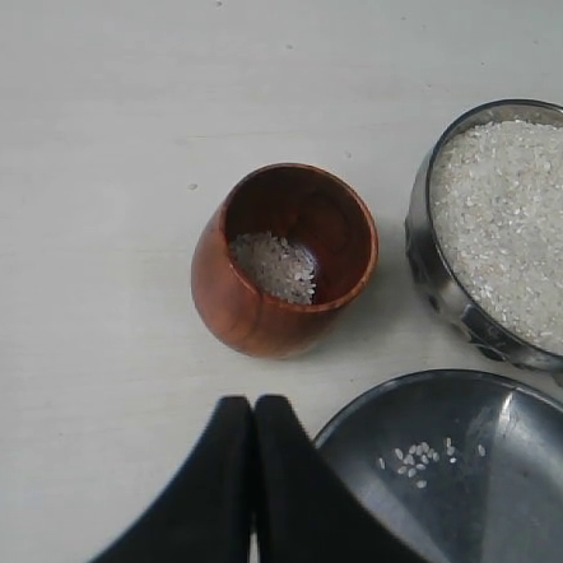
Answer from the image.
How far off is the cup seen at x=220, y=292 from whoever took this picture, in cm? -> About 24.7 cm
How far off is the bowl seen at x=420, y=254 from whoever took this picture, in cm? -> About 28.9 cm
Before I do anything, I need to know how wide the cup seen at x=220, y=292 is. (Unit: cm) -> About 8.5 cm
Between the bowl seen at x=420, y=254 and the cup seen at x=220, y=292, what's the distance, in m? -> About 0.101 m
